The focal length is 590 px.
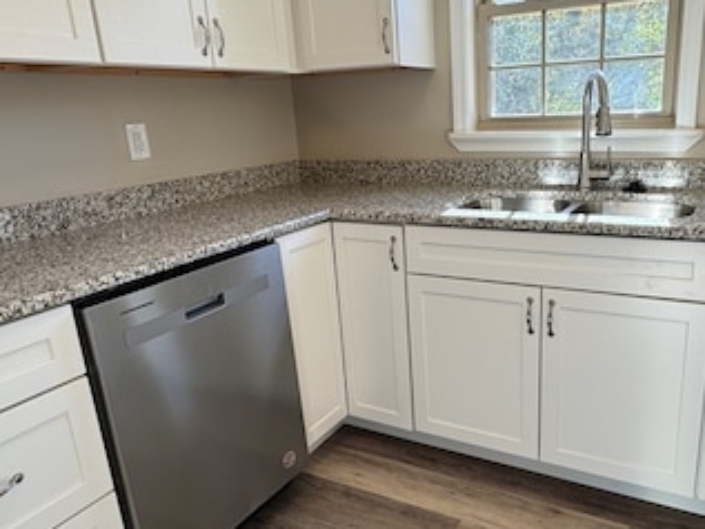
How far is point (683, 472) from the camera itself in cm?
157

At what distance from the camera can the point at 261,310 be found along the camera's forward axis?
5.69ft

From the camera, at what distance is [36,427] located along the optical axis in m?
1.28

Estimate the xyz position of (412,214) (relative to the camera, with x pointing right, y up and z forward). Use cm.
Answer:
(20, 15, 181)

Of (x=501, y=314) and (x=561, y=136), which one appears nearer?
(x=501, y=314)

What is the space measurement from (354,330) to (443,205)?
21.2 inches

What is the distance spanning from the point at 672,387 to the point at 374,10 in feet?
5.05

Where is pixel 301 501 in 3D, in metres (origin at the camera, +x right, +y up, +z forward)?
(-0.15, -0.76, 1.92)

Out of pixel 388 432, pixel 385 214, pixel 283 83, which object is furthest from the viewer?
pixel 283 83

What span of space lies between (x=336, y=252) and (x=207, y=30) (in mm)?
802

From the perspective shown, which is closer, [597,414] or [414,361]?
[597,414]

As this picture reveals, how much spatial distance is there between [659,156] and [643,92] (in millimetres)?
246

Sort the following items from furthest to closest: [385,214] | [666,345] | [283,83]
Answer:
[283,83] → [385,214] → [666,345]

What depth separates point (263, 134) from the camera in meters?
2.57

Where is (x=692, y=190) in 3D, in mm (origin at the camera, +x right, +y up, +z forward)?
(1142, 250, 1847)

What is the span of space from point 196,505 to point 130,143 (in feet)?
3.90

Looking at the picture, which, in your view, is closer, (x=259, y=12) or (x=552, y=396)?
(x=552, y=396)

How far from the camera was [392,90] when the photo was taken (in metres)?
2.39

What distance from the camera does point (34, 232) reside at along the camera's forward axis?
185 cm

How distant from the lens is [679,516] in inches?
64.4

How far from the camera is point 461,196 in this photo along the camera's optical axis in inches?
82.0

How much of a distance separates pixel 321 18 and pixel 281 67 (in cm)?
23

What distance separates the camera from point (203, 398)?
158 cm
